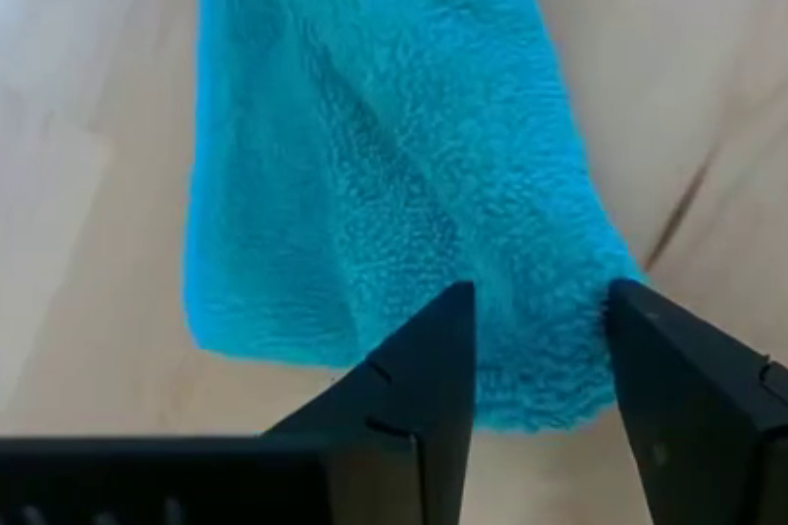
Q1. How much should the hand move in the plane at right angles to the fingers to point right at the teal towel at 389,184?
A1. 1.2 inches to the left and 0.5 inches up

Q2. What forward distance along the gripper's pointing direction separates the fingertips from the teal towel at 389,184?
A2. approximately 1.4 inches

